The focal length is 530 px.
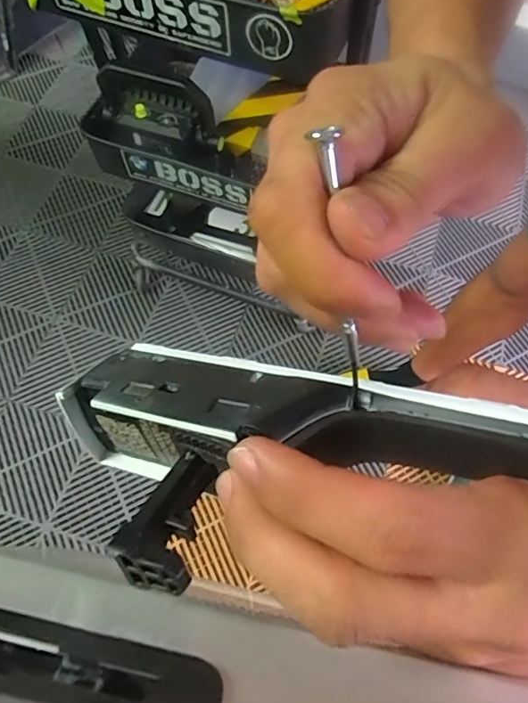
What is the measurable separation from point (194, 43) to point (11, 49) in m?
1.21

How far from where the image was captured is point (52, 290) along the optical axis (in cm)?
124.5

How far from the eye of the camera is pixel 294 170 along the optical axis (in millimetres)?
133

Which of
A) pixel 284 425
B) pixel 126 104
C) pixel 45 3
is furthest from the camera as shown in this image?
pixel 126 104

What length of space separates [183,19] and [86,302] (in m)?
0.79

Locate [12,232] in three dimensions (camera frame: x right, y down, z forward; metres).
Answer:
(-0.605, -0.292, 1.307)

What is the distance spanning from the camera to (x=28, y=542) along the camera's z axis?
3.378 feet

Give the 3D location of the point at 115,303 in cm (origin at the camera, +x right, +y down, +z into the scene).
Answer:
(-33.6, -11.2, 122.6)

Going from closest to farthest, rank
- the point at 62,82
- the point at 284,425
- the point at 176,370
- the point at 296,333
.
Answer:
the point at 284,425, the point at 176,370, the point at 296,333, the point at 62,82

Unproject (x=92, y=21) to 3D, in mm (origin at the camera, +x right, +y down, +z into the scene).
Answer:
(-204, -391, 610)

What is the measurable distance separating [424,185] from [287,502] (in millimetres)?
94

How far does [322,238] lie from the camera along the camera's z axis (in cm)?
13.2

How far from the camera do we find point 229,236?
1.11m

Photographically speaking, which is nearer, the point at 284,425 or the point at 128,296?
the point at 284,425

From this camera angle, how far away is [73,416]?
20.7cm

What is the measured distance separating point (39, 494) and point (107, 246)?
1.875ft

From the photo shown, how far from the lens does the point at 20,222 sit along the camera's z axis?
131.4cm

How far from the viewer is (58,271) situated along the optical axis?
126.7 cm

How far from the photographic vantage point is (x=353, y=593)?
134mm

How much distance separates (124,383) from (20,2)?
163.2cm

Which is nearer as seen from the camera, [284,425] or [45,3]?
[284,425]

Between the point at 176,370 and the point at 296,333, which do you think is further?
the point at 296,333

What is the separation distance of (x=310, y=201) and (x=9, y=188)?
4.690ft
